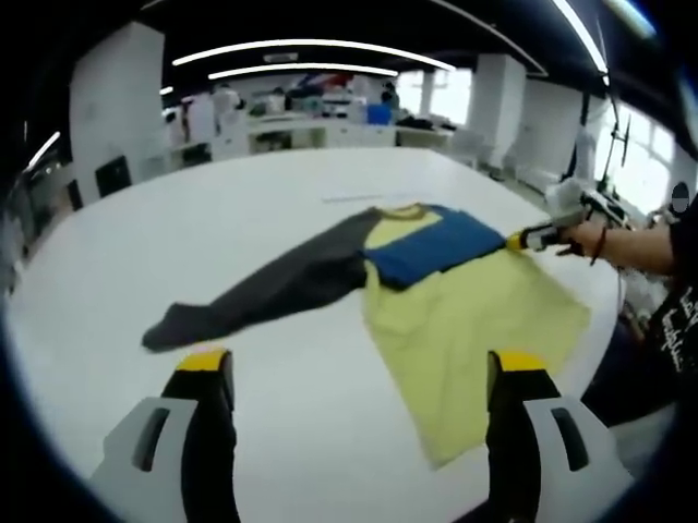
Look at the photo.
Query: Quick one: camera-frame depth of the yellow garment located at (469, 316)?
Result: 26.5 centimetres
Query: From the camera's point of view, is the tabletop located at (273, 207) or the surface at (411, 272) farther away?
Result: the tabletop located at (273, 207)
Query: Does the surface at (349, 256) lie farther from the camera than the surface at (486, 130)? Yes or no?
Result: no
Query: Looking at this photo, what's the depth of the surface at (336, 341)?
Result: 23.4 centimetres
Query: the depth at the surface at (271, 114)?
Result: 446.9 centimetres
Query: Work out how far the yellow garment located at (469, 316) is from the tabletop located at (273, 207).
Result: 43.2 centimetres
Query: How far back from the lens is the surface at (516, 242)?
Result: 37.3 centimetres
